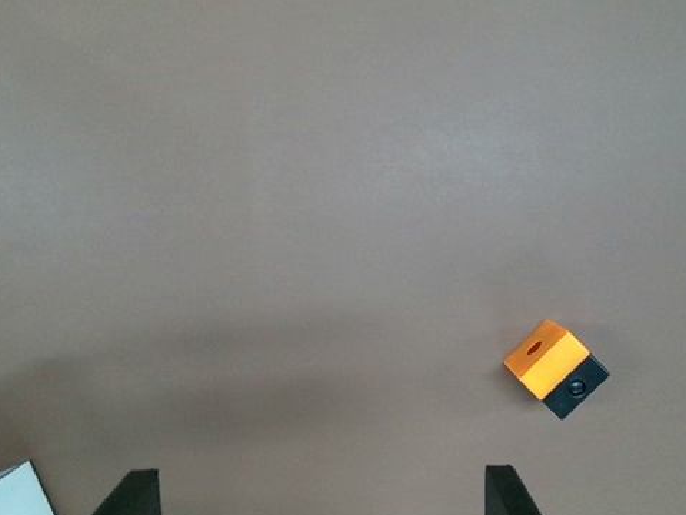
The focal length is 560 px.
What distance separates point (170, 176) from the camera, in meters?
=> 0.651
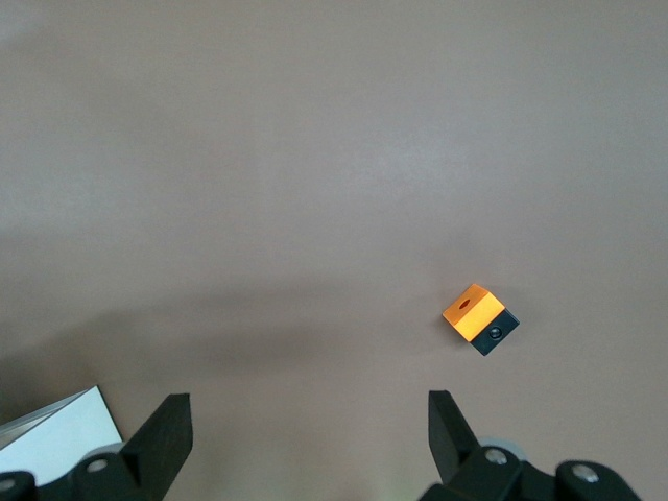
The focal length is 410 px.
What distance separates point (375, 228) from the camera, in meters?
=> 0.643
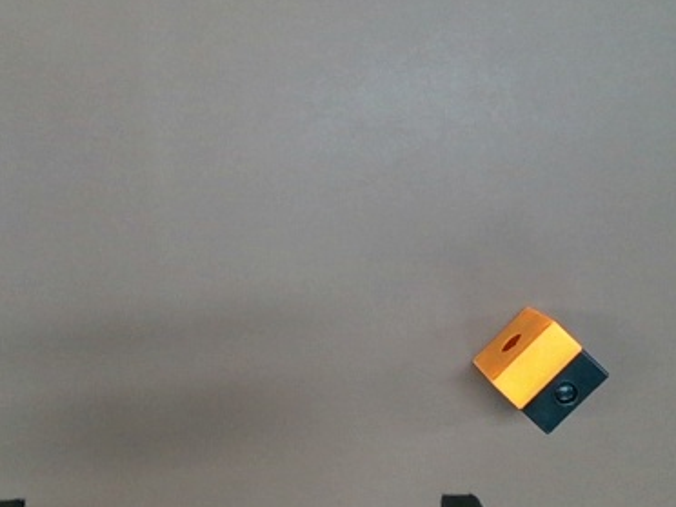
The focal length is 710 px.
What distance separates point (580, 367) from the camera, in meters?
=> 0.588
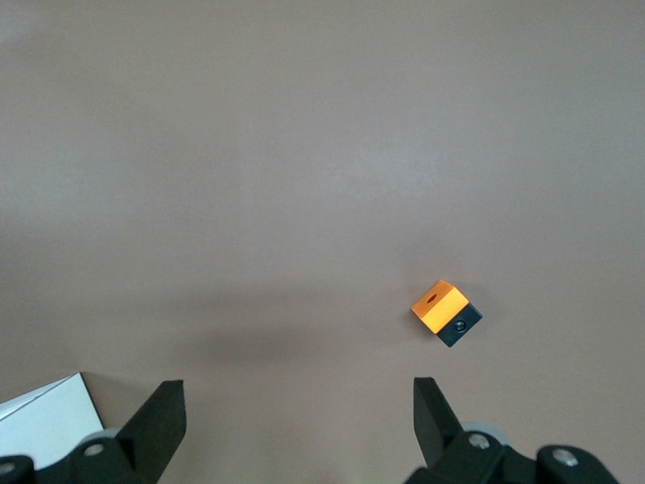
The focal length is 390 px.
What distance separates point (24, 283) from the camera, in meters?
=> 0.673
